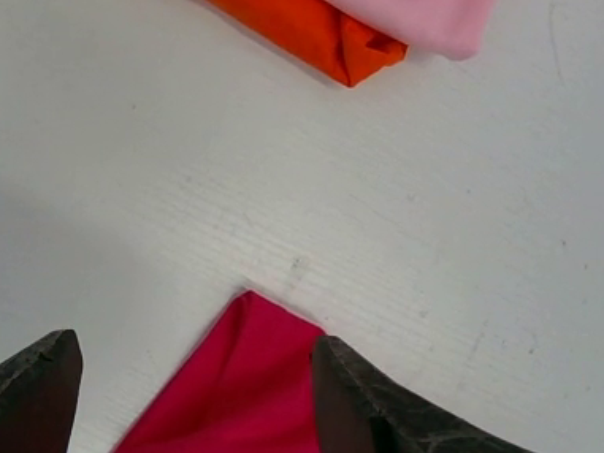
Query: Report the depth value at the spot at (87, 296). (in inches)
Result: approx. 11.1 in
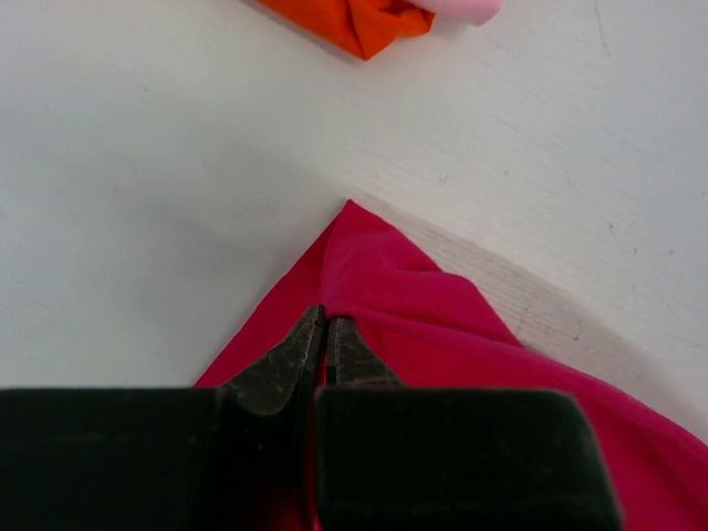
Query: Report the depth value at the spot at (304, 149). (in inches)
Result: approx. 8.1 in
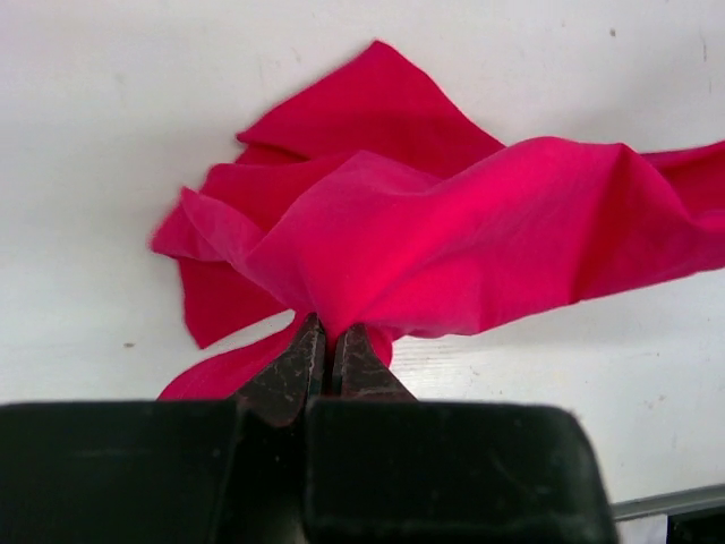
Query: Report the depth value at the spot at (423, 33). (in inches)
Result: approx. 15.4 in
